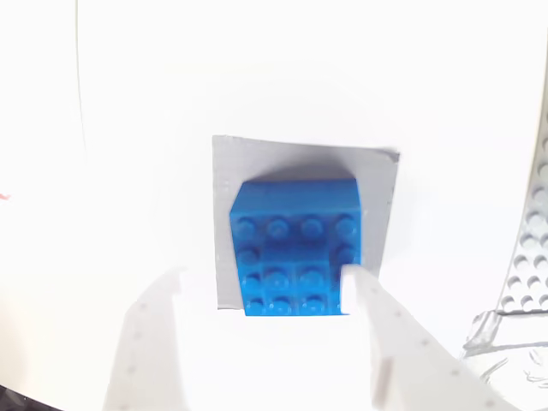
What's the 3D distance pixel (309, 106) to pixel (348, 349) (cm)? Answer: Approx. 8.6 cm.
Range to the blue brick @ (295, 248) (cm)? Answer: Approx. 11.5 cm.
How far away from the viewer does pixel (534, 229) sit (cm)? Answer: Approx. 13.0 cm.
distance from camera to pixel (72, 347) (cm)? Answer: Approx. 16.9 cm.
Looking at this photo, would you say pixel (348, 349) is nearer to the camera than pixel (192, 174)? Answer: No.
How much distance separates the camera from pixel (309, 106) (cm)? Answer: Approx. 12.2 cm.
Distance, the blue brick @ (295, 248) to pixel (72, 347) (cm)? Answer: Approx. 12.5 cm.
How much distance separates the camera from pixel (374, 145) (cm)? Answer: Approx. 12.5 cm.
